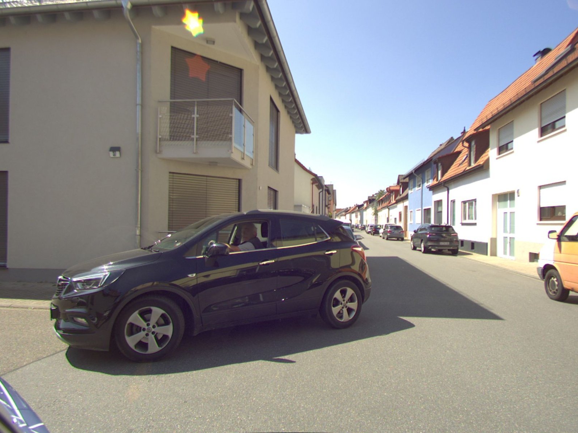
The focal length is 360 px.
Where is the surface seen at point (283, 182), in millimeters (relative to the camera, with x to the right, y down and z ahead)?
(-214, -1306, 14143)

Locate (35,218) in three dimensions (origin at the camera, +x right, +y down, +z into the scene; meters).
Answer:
(-5.84, 0.05, 8.36)

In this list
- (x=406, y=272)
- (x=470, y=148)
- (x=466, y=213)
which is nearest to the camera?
(x=406, y=272)

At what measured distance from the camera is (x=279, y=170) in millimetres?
13242

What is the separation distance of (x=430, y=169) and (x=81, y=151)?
26948 mm

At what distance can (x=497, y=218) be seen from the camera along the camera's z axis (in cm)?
1733

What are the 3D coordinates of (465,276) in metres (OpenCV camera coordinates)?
(5.21, 1.73, 10.57)

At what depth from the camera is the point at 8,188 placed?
8.46m

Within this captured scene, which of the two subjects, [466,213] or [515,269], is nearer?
[515,269]

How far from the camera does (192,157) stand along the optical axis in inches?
314

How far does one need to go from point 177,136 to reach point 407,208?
1485 inches

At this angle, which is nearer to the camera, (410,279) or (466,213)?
(410,279)

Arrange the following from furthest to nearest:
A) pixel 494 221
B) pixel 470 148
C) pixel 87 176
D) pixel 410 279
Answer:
pixel 470 148 > pixel 494 221 > pixel 410 279 > pixel 87 176

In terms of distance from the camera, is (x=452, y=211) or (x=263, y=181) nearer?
(x=263, y=181)

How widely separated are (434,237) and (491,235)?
264 cm

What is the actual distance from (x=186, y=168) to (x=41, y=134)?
339cm

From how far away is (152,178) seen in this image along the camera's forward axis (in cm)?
802

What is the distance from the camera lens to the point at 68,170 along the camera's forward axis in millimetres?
8232

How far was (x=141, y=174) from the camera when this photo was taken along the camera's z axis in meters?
7.96

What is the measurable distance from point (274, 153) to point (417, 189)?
85.7ft

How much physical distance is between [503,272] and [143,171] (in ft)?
38.1

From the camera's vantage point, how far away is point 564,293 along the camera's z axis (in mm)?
7181

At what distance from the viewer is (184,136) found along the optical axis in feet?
28.3
